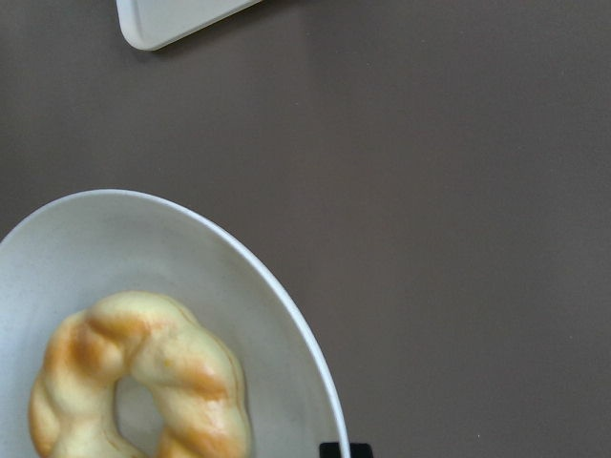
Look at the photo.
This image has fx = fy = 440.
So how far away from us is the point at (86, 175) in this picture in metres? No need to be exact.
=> 0.45
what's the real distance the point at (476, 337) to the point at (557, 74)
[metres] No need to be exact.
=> 0.18
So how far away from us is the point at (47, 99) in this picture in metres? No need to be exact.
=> 0.48
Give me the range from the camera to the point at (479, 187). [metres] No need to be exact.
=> 0.30
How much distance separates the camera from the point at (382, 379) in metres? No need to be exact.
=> 0.33
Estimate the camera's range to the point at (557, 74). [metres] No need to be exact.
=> 0.28
